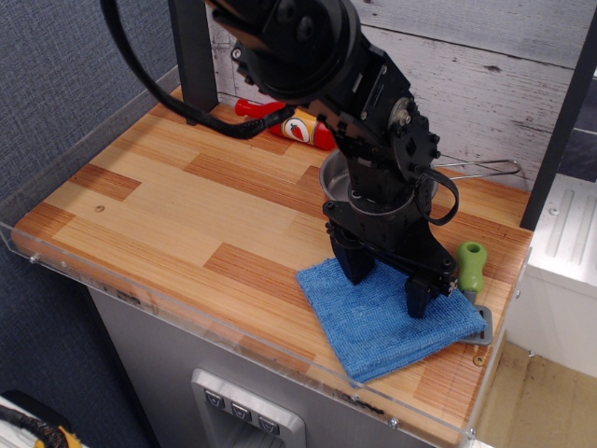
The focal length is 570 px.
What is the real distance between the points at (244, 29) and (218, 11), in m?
0.014
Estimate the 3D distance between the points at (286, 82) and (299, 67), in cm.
1.0
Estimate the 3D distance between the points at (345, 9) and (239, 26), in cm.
4.6
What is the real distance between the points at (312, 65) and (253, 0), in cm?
3.7
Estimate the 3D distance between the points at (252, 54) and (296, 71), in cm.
2.3
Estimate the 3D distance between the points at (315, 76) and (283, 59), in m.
0.015
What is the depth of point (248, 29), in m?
0.190
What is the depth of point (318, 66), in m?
0.211
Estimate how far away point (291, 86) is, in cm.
22.1
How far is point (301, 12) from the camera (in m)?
0.197
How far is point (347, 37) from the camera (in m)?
0.213
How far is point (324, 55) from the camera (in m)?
0.210
